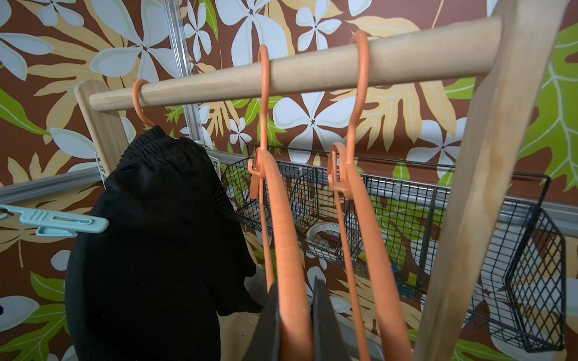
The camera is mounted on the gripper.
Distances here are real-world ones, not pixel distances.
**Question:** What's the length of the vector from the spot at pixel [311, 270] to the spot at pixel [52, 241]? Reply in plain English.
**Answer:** Looks like 668 mm.

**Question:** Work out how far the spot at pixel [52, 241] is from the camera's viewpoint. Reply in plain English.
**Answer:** 491 mm, roughly.

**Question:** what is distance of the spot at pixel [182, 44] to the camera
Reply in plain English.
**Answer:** It's 638 mm away.

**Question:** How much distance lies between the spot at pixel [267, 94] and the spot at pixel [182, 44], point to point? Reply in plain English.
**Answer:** 654 mm or so.

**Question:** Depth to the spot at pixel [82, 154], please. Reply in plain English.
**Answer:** It's roughly 510 mm from the lens.

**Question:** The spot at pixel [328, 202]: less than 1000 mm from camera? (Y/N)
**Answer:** Y

